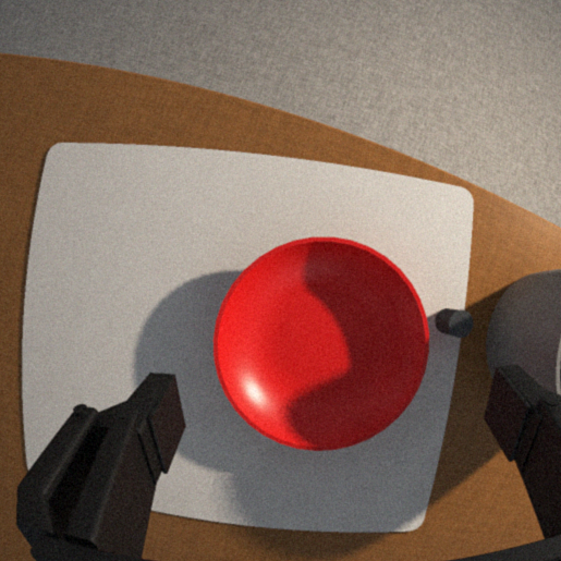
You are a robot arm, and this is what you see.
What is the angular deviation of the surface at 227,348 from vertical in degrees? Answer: approx. 39 degrees
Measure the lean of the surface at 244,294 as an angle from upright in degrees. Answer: approx. 42 degrees
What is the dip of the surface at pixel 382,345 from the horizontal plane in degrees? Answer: approx. 22 degrees
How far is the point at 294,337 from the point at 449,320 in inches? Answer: approx. 4.1 inches
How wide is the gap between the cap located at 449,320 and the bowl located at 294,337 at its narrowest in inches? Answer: approx. 0.6 inches
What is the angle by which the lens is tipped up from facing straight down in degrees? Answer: approx. 1 degree
